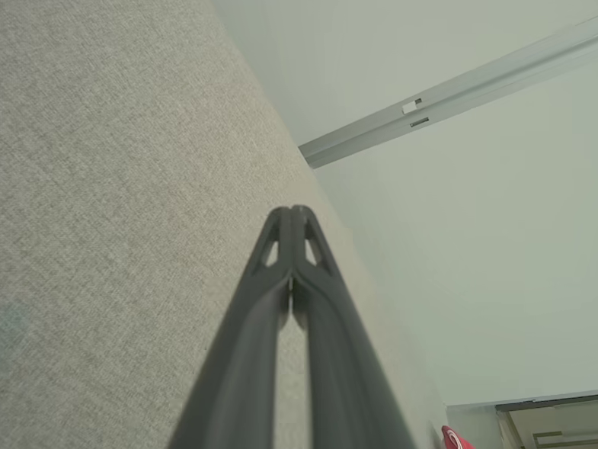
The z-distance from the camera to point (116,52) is 8.1 in.
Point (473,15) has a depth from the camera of 22.3 in.
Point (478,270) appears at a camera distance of 36.0 in.
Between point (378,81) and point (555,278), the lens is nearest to point (378,81).
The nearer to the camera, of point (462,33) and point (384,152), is point (462,33).
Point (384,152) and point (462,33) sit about 10.2 in from each other.
